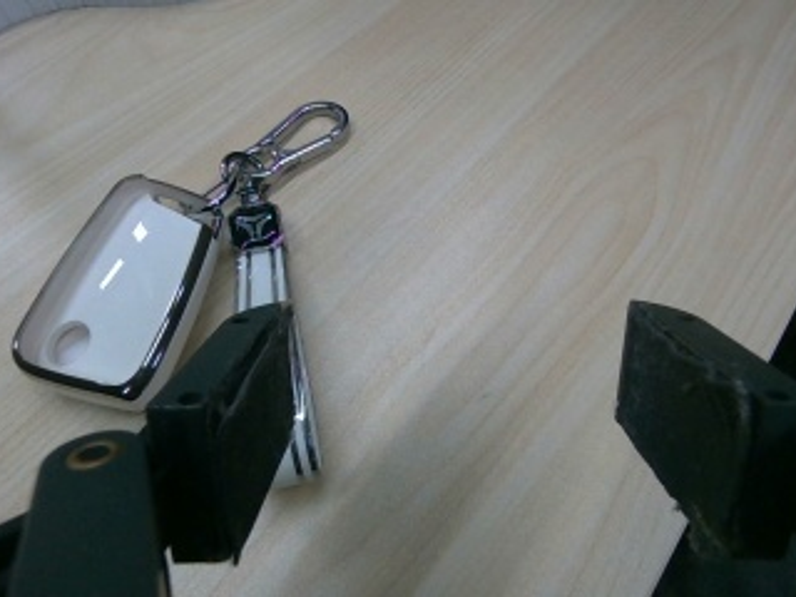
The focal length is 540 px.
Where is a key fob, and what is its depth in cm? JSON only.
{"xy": [98, 342], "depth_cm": 14.2}
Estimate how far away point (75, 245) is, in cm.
15.5
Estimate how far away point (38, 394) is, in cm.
14.8
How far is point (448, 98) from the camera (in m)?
0.207
